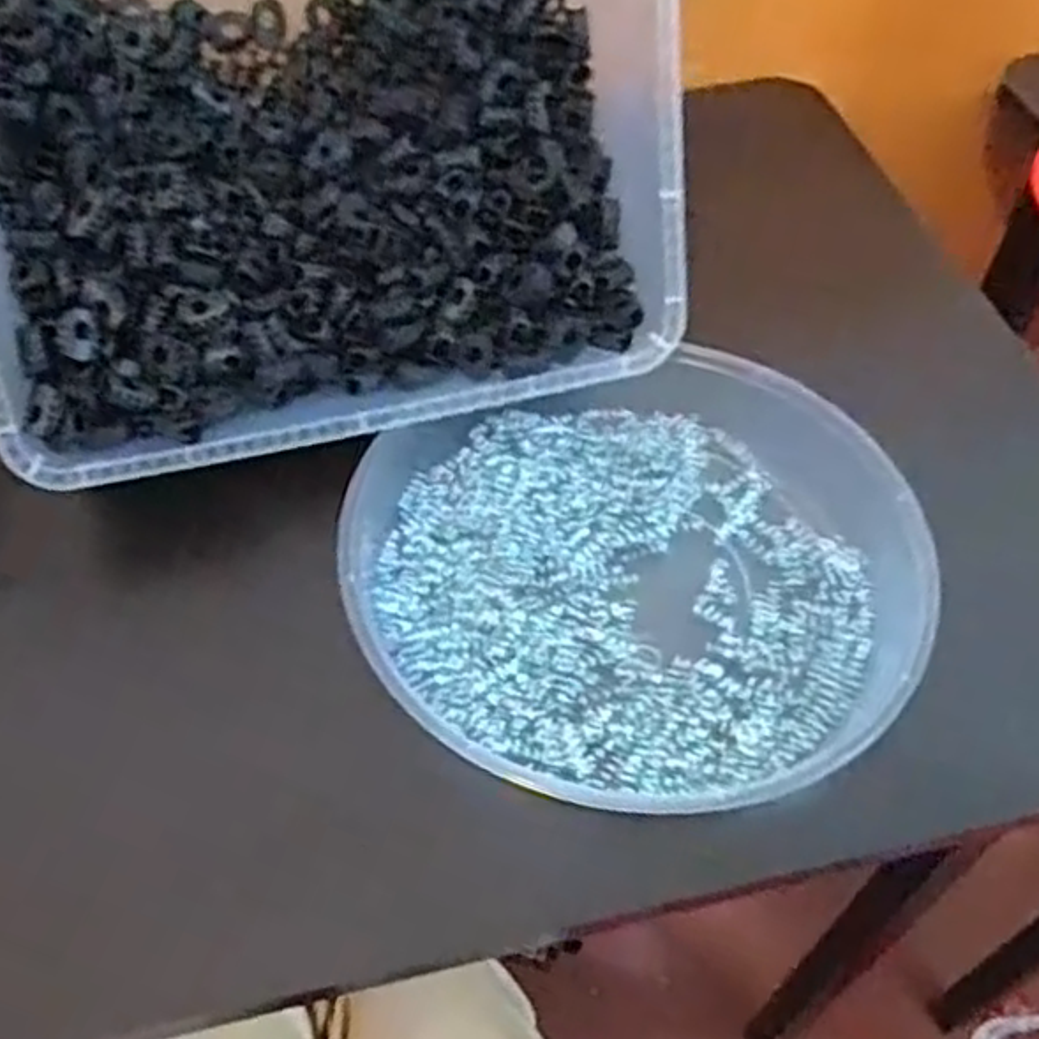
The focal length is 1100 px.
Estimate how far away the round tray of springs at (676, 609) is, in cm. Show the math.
Edges: (337, 579), (939, 579)
True size ≈ 25.3 cm
Size in the image = 939 − 337 = 602 px
Depth = focal length × true size ÷ size in the image = 1100 × 25.3 ÷ 602 = 46.2 cm
